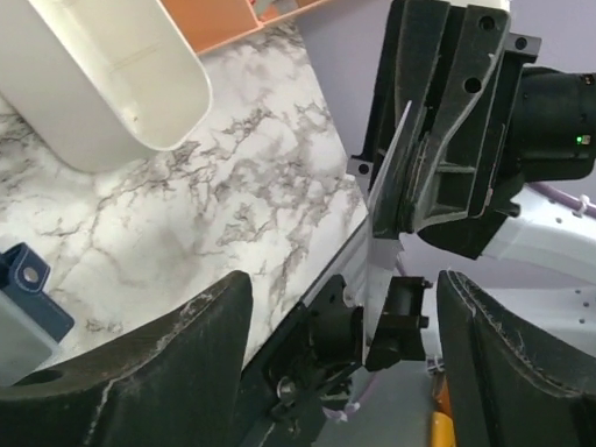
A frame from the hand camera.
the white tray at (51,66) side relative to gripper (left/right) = left
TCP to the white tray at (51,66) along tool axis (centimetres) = 19
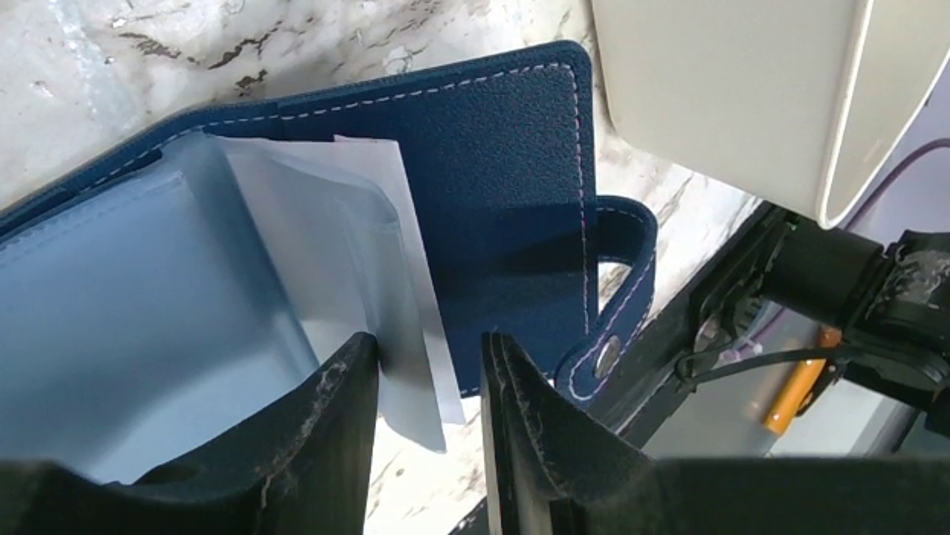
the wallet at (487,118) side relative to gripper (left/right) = right
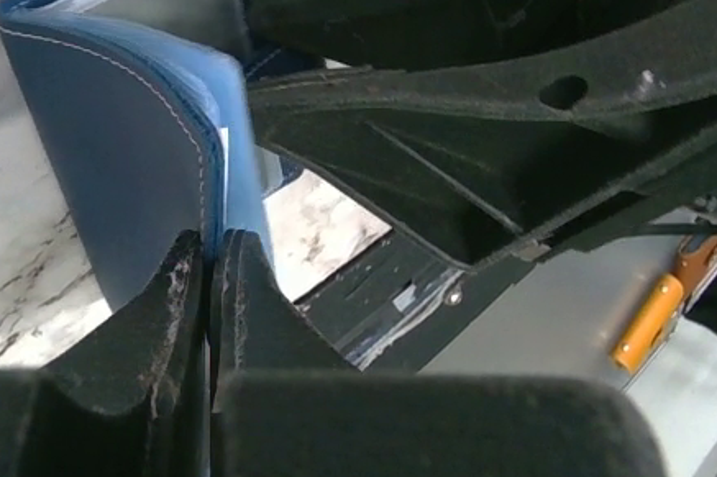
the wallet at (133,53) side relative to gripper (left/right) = left
